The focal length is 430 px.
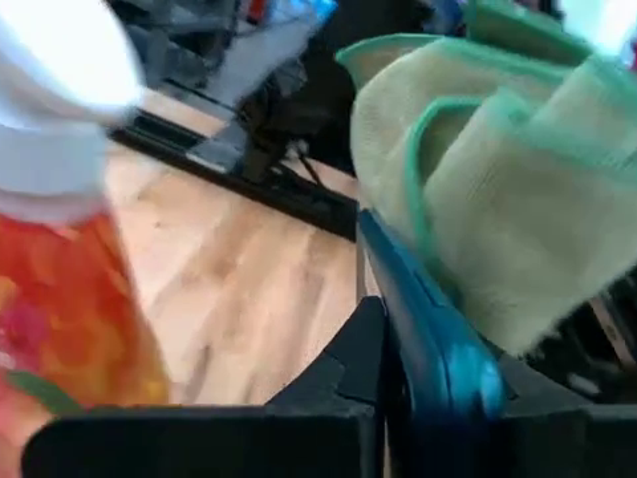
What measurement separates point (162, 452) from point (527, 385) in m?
0.049

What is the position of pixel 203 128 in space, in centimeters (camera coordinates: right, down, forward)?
(-17.6, -17.3, 69.3)

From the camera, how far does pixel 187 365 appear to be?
363 millimetres

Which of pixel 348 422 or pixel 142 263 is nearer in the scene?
pixel 348 422

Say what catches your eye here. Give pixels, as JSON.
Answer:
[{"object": "phone", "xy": [426, 351]}]

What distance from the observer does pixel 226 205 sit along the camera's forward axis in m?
0.571

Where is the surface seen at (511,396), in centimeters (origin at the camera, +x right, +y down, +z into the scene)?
(2.7, 2.2, 5.7)

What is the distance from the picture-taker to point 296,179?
25.36 inches

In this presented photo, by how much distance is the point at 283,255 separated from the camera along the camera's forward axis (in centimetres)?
52.7

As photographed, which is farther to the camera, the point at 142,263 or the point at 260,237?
the point at 260,237

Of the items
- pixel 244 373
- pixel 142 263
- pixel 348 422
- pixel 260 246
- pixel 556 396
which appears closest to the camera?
pixel 348 422

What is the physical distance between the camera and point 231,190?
0.600 metres

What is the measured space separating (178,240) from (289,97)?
0.195 meters

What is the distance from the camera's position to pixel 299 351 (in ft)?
1.353

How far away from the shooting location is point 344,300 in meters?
0.495

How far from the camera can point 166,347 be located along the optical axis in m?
0.370

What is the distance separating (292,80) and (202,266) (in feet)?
0.700

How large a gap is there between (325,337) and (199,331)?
123mm
